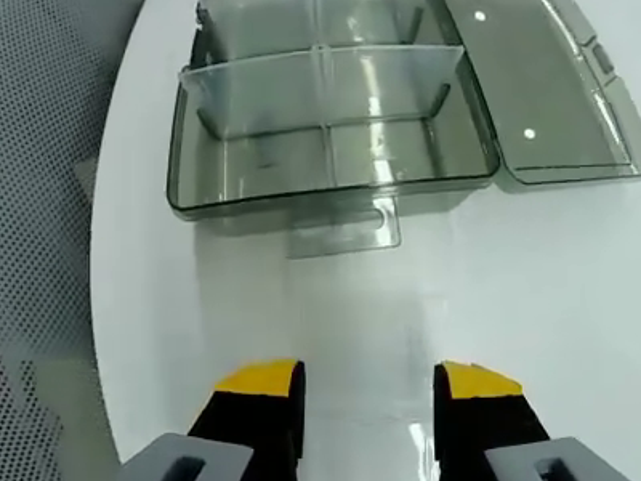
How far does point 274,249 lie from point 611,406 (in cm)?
20.0

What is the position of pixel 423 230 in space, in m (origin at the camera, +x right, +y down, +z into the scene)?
(0.046, -0.004, 0.146)

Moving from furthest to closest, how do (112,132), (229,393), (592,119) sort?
(112,132) > (592,119) > (229,393)

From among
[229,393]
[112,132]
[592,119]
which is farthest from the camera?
[112,132]

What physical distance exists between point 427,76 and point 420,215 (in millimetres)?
62

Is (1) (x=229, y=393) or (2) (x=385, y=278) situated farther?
(2) (x=385, y=278)

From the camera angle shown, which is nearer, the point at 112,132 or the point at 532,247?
the point at 532,247

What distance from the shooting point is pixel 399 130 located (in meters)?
0.155

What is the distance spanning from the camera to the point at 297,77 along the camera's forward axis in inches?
4.83

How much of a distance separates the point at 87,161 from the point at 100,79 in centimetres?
6.7

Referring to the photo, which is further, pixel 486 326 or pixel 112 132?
pixel 112 132

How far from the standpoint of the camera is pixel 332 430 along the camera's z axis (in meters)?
0.131

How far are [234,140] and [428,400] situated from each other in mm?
150

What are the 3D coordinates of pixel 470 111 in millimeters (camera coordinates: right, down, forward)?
(58, -50, 116)

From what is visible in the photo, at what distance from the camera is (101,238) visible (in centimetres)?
15.5

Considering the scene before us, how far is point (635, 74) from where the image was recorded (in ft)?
0.520

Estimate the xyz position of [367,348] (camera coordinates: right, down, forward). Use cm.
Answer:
(1.9, 4.6, 13.7)

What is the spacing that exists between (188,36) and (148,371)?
0.643 ft

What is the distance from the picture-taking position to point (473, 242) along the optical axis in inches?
5.64

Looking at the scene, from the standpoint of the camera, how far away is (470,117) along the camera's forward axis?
0.383ft

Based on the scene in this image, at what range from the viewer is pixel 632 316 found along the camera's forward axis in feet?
0.416

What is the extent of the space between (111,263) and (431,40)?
0.196 metres

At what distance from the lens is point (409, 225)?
0.147 meters
